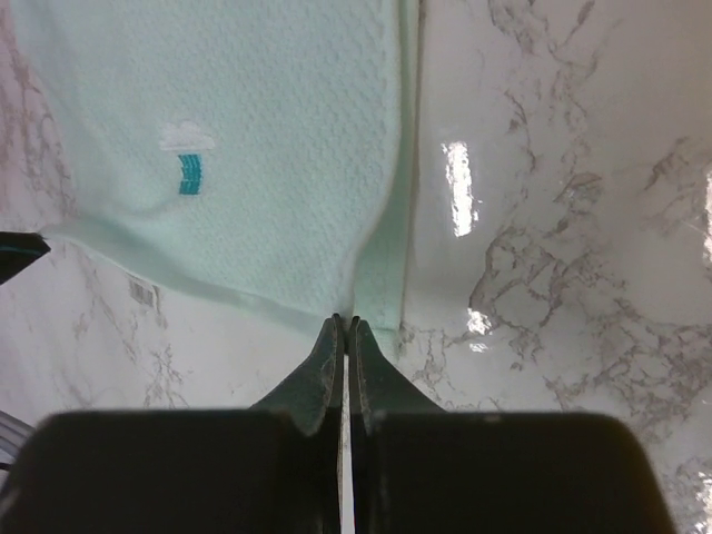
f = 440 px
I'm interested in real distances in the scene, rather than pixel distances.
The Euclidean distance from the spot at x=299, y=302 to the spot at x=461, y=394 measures 7.9 cm.
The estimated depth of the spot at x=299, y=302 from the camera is 19.5 cm.
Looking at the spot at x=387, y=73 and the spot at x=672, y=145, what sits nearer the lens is the spot at x=672, y=145.
